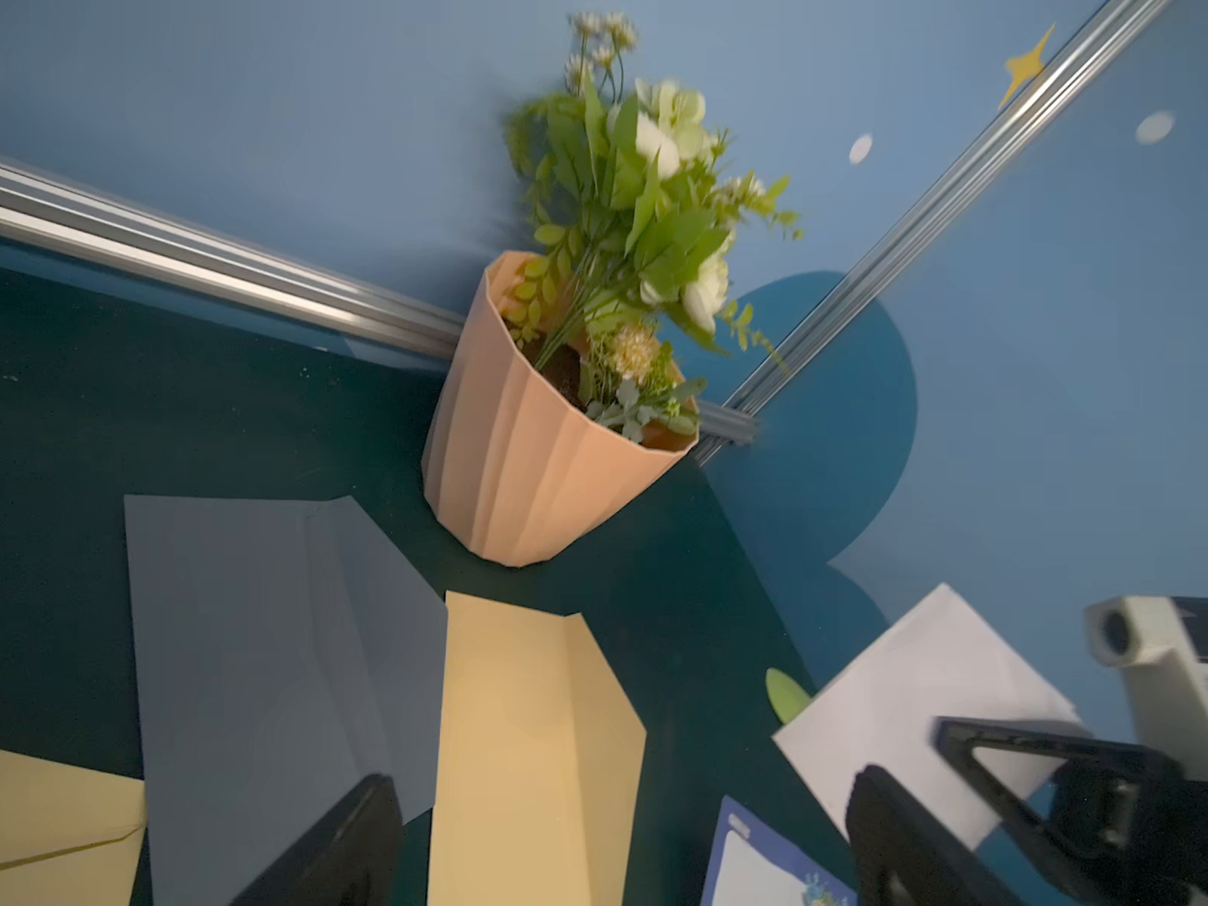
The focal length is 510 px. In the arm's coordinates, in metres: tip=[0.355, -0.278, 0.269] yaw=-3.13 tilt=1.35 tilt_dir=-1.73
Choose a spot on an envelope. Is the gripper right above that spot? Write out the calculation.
Envelope: pixel (26, 832)
Spot straight below the gripper: below the image
Gap right in the image ≈ -0.117 m
Gap up in the image ≈ 0.026 m
Image right, in the arm's axes = (cos(yaw), sin(yaw)) = (cos(-3.13), sin(-3.13)) = (-1.000, -0.012)
Image up, in the arm's axes = (-sin(yaw), cos(yaw)) = (0.012, -1.000)
Move = gap right · image right + gap up · image up = -0.117 · (-1.000, -0.012) + 0.026 · (0.012, -1.000) = (0.117, -0.025) m
New position = tip + move = (0.355, -0.278) + (0.117, -0.025) = (0.472, -0.303) m
Distance to move = √(0.117² + (-0.025)²) = 0.120 m
Lined up (within 0.02 m)? 0.120 ≥ 0.02, so no
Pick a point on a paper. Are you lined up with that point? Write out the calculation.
Paper: pixel (540, 765)
Spot straight below the gripper: below the image
Gap right in the image ≈ 0.114 m
Gap up in the image ≈ 0.101 m
Image right, in the arm's axes = (cos(yaw), sin(yaw)) = (cos(-3.13), sin(-3.13)) = (-1.000, -0.012)
Image up, in the arm's axes = (-sin(yaw), cos(yaw)) = (0.012, -1.000)
Move = gap right · image right + gap up · image up = 0.114 · (-1.000, -0.012) + 0.101 · (0.012, -1.000) = (-0.113, -0.102) m
New position = tip + move = (0.355, -0.278) + (-0.113, -0.102) = (0.242, -0.380) m
Distance to move = √((-0.113)² + (-0.102)²) = 0.152 m
Lined up (within 0.02 m)? 0.152 ≥ 0.02, so no
